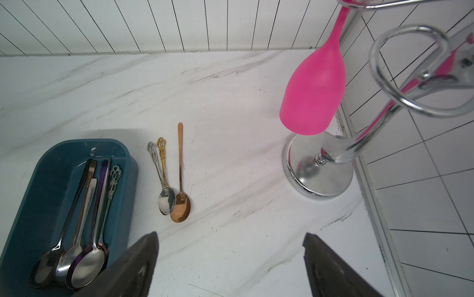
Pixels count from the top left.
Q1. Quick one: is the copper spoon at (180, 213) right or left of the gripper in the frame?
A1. left

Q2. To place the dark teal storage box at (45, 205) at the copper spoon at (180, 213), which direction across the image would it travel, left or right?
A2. right

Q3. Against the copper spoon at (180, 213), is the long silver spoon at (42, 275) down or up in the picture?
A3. down

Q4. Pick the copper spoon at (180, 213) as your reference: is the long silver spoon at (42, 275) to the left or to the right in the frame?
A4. left

